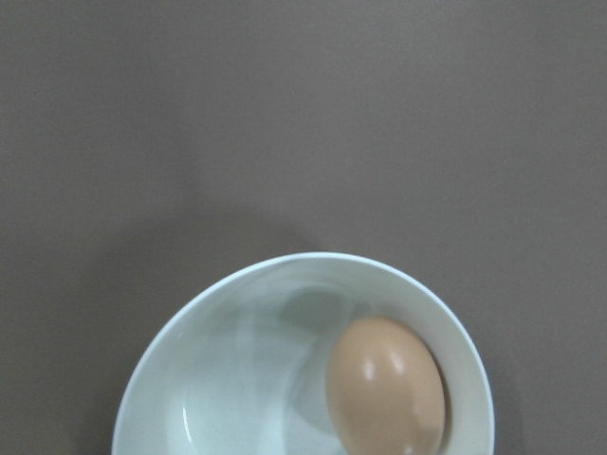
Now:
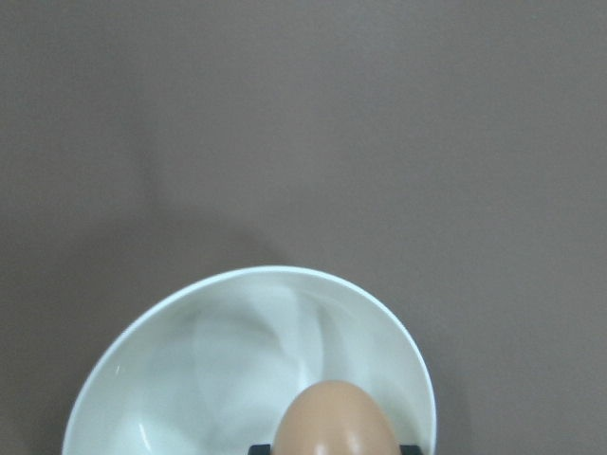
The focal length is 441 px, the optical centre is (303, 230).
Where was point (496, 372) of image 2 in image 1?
[565, 387]
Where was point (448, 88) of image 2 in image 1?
[508, 100]
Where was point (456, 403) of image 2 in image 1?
[525, 419]
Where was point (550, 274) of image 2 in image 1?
out of view
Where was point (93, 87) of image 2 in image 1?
[173, 104]
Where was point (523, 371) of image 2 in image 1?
[593, 386]
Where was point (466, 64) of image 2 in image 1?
[525, 77]
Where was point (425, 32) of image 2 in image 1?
[484, 47]
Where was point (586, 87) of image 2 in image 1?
out of view
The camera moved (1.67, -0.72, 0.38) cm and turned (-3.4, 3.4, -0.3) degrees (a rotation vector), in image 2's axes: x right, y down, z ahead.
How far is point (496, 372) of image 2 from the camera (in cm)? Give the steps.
Same point in image 1: (565, 387)
Lens distortion: small
With the camera's turn undone = (565, 387) rotated by (3.4, -3.4, 0.3) degrees = (526, 355)
Disparity in x = 526 - 496 = 30 px
Pixels from centre = 526 - 303 = 223 px
Depth = (focal length × move right - pixels from centre × move ahead) / disparity = (441 × 1.67 - 223 × 0.38) / 30 = (736.47 - 84.74) / 30 = 651.73 / 30 = 21.7 cm
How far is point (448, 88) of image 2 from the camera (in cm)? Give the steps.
Same point in image 1: (508, 100)
Lens distortion: small
With the camera's turn undone = (508, 100) rotated by (3.4, -3.4, 0.3) degrees = (481, 76)
Disparity in x = 481 - 448 = 33 px
Pixels from centre = 481 - 303 = 178 px
Depth = (focal length × move right - pixels from centre × move ahead) / disparity = (441 × 1.67 - 178 × 0.38) / 33 = (736.47 - 67.64) / 33 = 668.83 / 33 = 20.3 cm
